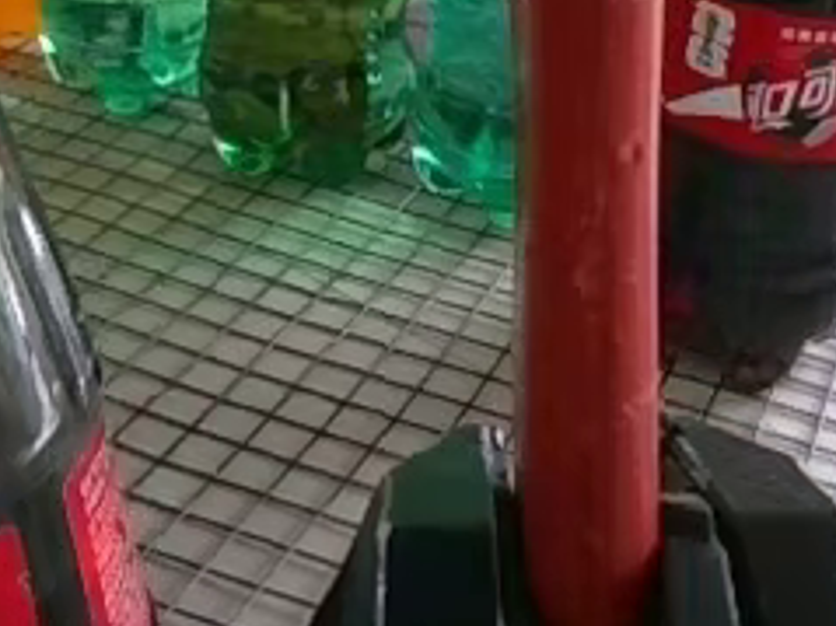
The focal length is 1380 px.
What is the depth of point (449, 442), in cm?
8.7
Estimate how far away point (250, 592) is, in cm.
25.7
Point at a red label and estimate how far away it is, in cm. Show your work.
Location: (771, 85)
Edge pixels: (780, 160), (800, 15)
Size in the image = sqrt((800 - 780)**2 + (160 - 15)**2) = 146 px
Real size ~ 3.0 cm
Distance from the camera = focal length * real size / size in the image = 1380 * 3.0 / 146 = 28.4 cm
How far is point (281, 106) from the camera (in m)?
0.362
